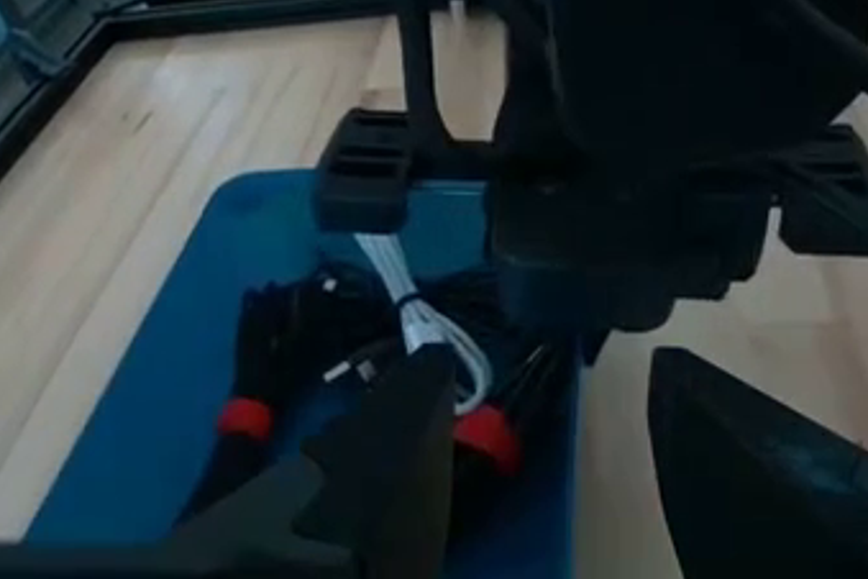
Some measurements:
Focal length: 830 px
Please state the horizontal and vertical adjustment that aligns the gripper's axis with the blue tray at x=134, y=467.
149 millimeters to the left, 134 millimeters down
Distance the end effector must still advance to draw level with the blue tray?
approximately 177 millimeters
